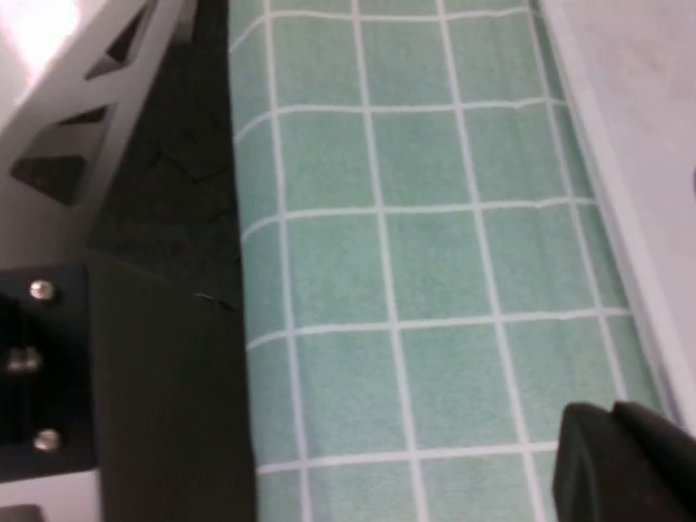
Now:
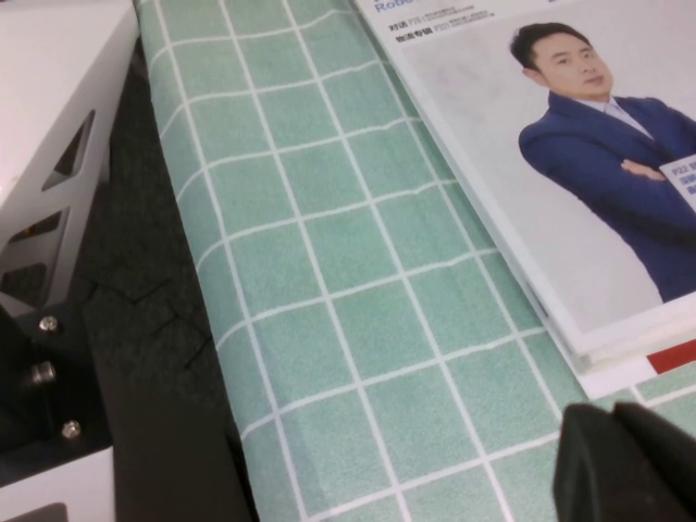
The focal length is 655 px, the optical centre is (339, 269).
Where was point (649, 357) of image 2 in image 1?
out of view
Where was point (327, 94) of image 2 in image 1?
[451, 41]
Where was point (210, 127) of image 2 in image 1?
[295, 59]
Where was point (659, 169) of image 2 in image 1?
out of view
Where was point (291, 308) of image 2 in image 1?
[346, 329]
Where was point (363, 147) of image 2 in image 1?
[483, 127]
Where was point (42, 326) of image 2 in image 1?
[35, 293]
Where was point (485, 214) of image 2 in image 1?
[624, 259]
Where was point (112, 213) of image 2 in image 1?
[188, 81]
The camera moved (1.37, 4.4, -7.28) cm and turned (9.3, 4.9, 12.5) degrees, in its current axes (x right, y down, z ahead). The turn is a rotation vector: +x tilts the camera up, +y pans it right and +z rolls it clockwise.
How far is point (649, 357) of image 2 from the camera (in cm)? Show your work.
Match in image 1: out of view, so can't triangulate
Depth ≈ 30.3 cm
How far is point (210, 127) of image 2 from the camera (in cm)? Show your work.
Match in image 1: (295, 59)
Lens distortion: small
With the camera's turn undone = (295, 59) rotated by (-9.3, -4.9, -12.5) degrees = (209, 189)
Disparity in y = 189 - 127 = 62 px
Pixels from centre = 189 - 269 = -80 px
Depth = (focal length * move down - pixels from centre * move ahead) / disparity = (655 * 4.4 - (-80) * (-7.28)) / 62 = (2882 - 582.4) / 62 = 2299.6 / 62 = 37.1 cm
